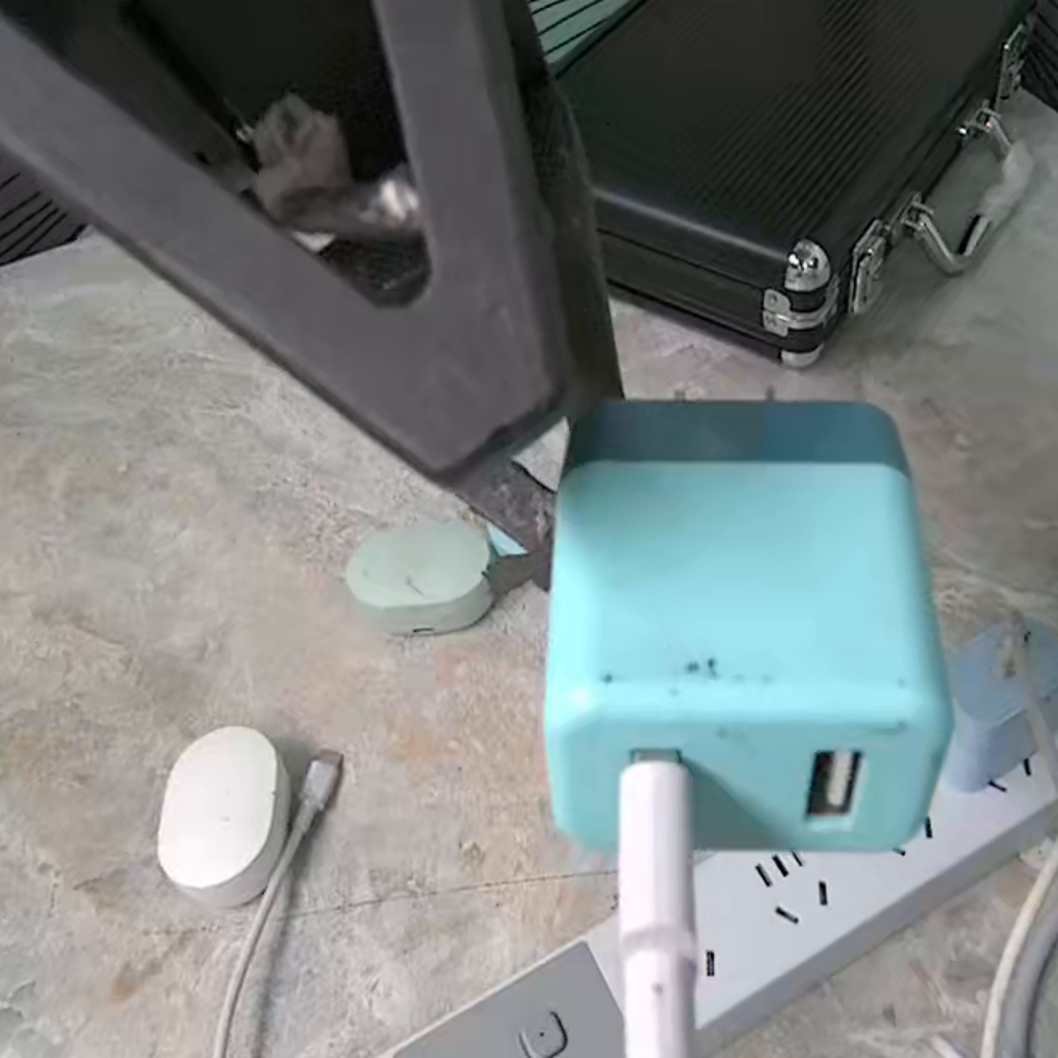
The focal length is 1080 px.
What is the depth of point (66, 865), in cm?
40.4
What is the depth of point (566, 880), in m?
0.39
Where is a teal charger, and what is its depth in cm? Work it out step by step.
Position in the image: (743, 640)
Endpoints: (550, 626), (936, 626)
Apparent span = 936 - 550 = 386 px
True span ~ 3.8 cm
Depth = focal length * true span / apparent span = 1080 * 3.8 / 386 = 10.6 cm
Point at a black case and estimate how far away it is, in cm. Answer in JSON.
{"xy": [787, 90], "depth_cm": 58.6}
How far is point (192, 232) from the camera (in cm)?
10.3
